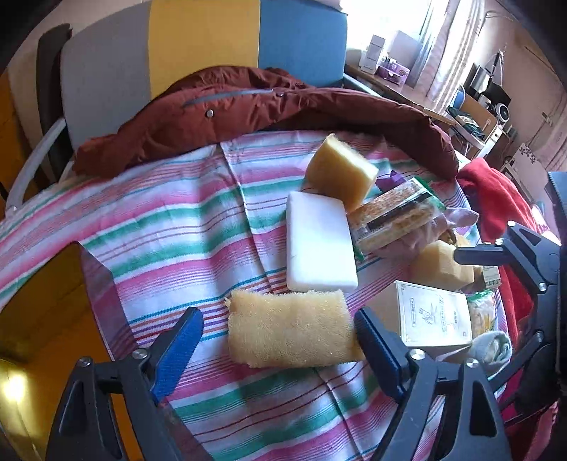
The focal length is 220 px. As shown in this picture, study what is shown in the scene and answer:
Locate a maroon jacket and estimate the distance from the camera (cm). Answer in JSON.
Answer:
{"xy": [248, 106], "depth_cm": 25.1}

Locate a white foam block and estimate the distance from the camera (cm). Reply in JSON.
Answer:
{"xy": [317, 241], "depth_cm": 18.1}

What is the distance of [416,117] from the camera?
284mm

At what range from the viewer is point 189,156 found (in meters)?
0.25

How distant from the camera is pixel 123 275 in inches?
6.43

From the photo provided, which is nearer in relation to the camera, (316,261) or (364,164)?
(316,261)

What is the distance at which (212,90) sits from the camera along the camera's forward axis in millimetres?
222

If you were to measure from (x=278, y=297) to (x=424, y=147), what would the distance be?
40.0cm

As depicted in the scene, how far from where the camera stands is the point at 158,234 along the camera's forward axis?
19.1cm

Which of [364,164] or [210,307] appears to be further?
[364,164]

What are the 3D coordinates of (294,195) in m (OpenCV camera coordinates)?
(0.015, -0.050, 0.204)

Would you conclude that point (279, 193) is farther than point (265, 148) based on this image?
No

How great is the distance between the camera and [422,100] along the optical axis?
30.58 inches

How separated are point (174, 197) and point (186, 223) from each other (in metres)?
0.04

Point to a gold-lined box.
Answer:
[35, 319]

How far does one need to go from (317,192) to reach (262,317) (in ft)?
0.56

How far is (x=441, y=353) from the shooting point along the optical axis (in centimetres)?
12.8

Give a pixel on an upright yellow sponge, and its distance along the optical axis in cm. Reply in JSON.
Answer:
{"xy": [340, 170], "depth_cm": 21.0}

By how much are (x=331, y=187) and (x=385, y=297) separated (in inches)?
5.17

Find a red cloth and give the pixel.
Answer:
(496, 199)

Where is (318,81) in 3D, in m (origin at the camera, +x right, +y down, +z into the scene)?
(0.158, -0.662, 0.669)

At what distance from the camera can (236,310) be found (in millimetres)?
112

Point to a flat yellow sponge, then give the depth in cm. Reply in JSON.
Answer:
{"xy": [291, 330], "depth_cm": 10.6}
